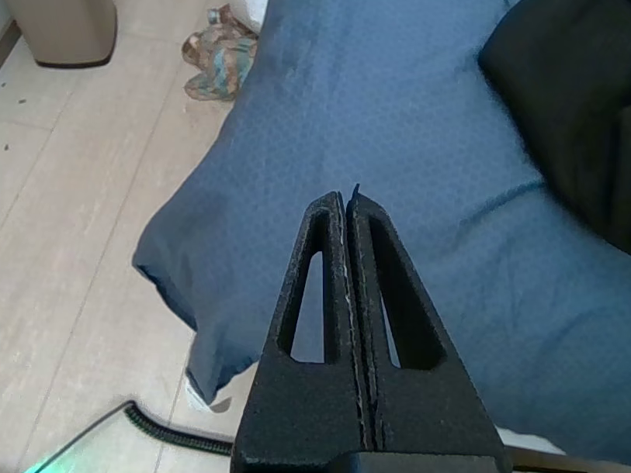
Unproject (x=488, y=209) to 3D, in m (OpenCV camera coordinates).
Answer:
(0.119, -0.018, 0.352)

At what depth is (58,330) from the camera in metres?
1.088

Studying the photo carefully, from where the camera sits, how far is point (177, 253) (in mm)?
460

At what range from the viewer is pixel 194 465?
38.59 inches

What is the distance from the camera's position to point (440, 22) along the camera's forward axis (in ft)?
1.345

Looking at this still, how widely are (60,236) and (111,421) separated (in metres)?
0.458

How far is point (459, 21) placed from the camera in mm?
412

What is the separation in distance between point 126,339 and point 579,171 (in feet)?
3.248

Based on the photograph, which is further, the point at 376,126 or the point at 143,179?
the point at 143,179

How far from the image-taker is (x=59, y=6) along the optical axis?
1202mm

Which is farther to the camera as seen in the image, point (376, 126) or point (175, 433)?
point (175, 433)

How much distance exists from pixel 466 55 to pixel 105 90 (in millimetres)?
1227

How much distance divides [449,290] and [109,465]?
0.900 m

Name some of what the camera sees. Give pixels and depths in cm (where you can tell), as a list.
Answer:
- bed [376,104]: 37.7 cm
- coiled black cable [164,431]

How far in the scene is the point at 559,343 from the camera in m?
0.368

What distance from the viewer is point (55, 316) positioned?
1101mm

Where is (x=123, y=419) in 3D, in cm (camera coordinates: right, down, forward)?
(-39.0, 37.2, 101.4)

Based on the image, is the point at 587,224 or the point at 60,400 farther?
the point at 60,400
